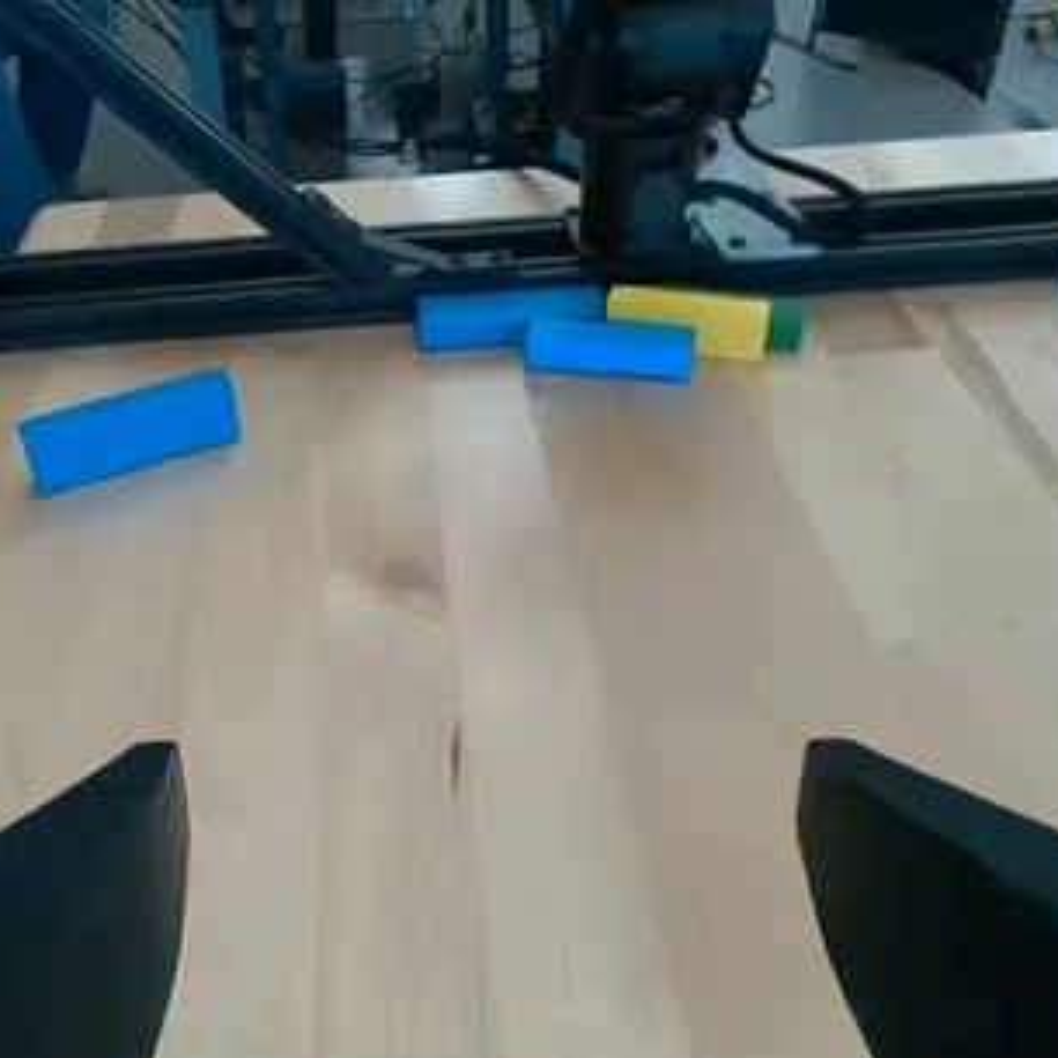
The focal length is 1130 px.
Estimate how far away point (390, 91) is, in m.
2.714
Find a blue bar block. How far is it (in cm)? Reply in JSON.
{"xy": [157, 421], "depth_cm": 47.7}
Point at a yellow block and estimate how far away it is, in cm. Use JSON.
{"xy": [726, 317], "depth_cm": 51.7}
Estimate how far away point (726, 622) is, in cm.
39.3
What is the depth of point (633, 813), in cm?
33.5
